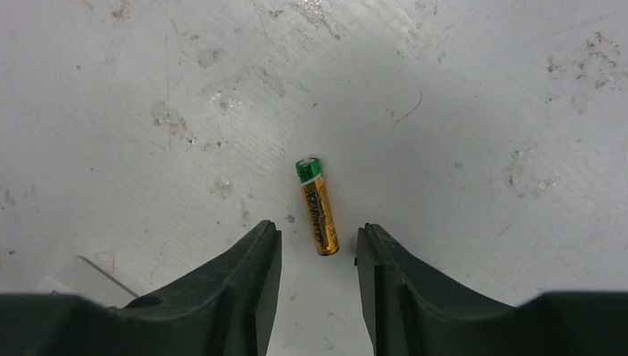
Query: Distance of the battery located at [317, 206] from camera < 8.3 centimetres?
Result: no
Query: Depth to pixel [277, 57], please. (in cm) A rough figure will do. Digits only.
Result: 16
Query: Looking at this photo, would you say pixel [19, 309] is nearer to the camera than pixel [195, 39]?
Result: yes
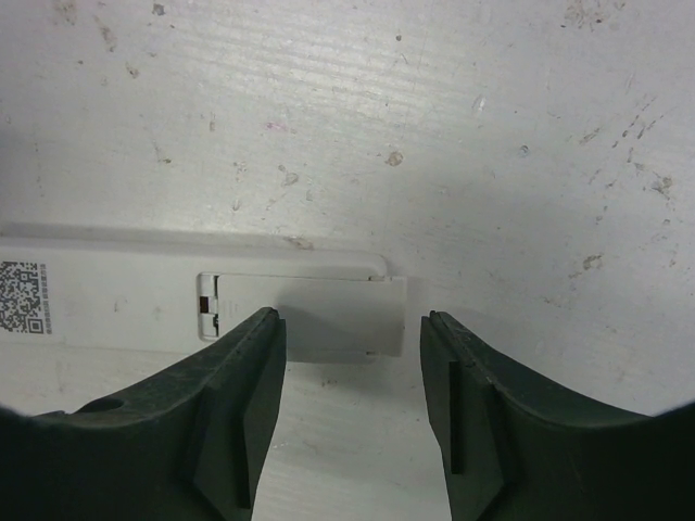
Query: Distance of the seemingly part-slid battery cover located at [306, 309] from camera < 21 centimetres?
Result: yes
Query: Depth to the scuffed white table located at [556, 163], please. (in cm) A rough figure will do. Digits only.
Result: 16
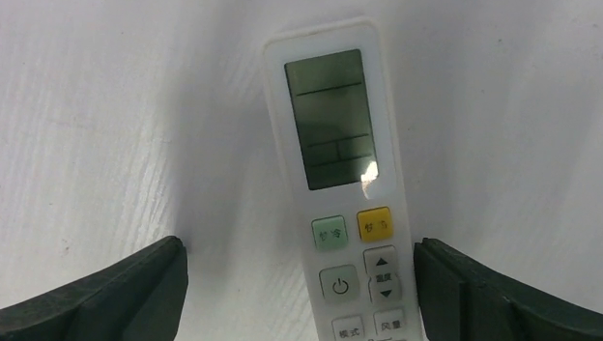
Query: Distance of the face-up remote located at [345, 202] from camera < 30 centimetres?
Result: yes
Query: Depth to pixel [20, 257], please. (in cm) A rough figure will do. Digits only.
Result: 15
